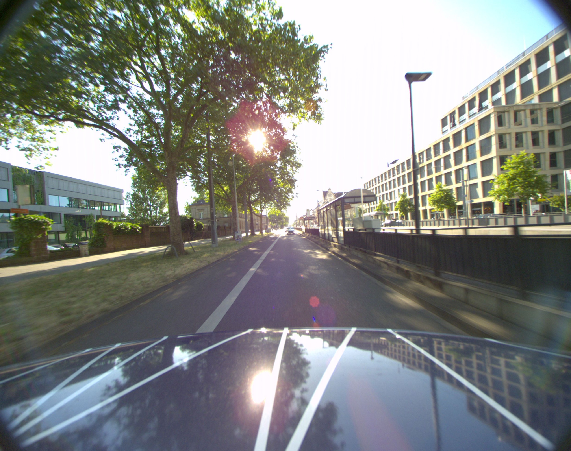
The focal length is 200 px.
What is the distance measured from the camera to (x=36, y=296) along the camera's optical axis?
545 centimetres

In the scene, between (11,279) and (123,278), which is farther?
(11,279)

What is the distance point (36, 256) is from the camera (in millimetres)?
12123

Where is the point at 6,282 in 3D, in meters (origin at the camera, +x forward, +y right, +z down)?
(7.69, -10.74, 2.09)

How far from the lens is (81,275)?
8.18m

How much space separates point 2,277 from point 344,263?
1464cm

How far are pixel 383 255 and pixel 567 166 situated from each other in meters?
52.4

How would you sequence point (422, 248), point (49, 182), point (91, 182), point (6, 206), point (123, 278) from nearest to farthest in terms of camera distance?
point (422, 248)
point (123, 278)
point (6, 206)
point (49, 182)
point (91, 182)

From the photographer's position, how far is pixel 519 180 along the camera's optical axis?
23827 mm

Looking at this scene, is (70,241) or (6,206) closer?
(6,206)

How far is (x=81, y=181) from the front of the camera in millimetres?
48970

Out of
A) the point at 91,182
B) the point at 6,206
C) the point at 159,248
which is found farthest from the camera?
the point at 91,182

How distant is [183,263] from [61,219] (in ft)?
185

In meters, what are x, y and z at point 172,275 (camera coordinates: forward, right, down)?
(7.03, -3.99, 1.67)

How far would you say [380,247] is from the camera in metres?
6.38

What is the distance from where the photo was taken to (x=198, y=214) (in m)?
59.8

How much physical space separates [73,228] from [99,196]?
11.0 meters

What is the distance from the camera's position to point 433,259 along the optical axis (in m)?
4.01

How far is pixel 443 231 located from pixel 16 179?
6747cm

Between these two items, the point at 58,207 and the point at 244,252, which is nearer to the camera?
the point at 244,252

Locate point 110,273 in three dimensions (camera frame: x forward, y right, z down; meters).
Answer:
(8.10, -7.14, 1.85)

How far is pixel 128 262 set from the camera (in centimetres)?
1094

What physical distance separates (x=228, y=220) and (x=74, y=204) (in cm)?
3559
